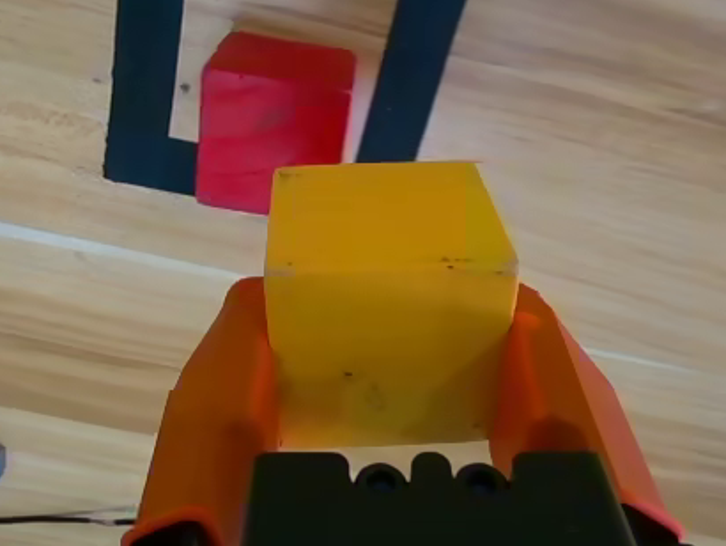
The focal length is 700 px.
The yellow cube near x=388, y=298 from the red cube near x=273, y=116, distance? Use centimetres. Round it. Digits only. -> 8
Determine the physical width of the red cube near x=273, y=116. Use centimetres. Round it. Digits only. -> 4
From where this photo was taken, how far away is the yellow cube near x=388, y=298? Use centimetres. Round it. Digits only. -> 12
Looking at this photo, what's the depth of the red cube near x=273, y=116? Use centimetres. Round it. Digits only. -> 18
